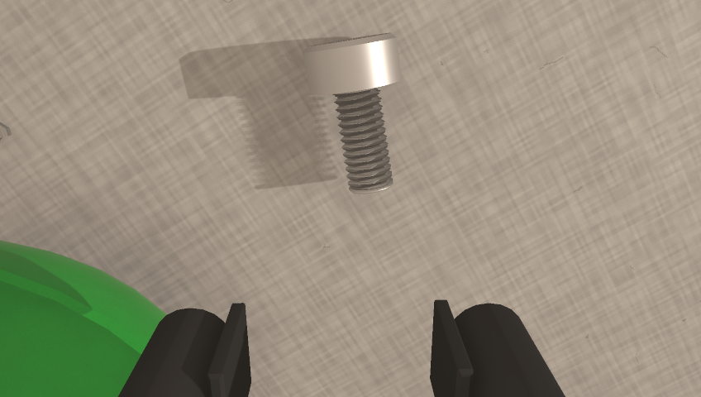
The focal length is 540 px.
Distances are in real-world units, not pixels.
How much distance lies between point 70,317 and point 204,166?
3.15 inches

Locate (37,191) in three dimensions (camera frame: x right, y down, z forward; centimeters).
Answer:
(-11.5, -0.3, 19.7)

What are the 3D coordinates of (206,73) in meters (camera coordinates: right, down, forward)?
(-0.050, -0.044, 0.188)

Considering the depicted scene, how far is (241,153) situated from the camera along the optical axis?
19.6 cm

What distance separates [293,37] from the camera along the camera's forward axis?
18.5 cm

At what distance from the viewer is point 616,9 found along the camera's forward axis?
187 mm

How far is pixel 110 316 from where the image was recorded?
13.8 cm

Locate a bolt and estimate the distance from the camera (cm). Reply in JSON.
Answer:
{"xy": [356, 107], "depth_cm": 17.1}

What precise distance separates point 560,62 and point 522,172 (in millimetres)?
41

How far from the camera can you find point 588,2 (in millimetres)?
186

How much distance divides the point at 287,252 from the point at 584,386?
14.1 centimetres

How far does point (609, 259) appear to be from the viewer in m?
0.216

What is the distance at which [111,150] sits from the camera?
0.194 meters

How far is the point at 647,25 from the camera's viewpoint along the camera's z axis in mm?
189

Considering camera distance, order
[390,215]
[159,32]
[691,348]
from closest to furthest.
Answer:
[159,32]
[390,215]
[691,348]

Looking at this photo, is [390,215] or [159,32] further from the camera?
[390,215]

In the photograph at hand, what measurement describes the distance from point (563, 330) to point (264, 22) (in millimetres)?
170

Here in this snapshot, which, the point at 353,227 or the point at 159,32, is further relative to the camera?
the point at 353,227
